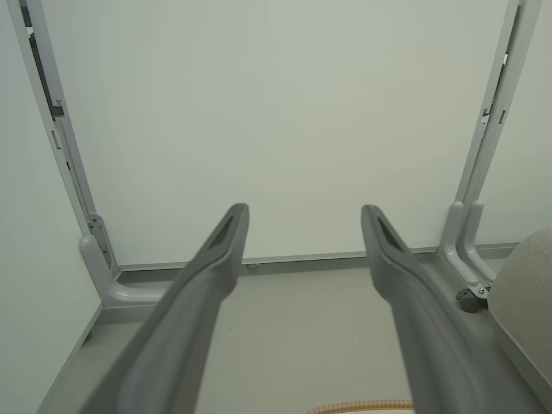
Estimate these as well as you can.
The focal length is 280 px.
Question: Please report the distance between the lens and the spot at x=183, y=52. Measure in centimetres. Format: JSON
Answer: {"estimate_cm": 55.0}

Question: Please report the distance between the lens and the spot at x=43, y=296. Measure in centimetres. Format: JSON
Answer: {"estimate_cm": 48.3}

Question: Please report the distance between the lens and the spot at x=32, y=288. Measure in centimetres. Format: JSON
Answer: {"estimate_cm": 45.8}

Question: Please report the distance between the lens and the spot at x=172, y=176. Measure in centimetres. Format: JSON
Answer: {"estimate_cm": 66.8}

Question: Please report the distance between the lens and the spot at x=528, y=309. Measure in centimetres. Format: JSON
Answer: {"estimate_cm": 47.3}

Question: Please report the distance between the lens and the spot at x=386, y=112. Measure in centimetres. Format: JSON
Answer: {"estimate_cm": 63.4}

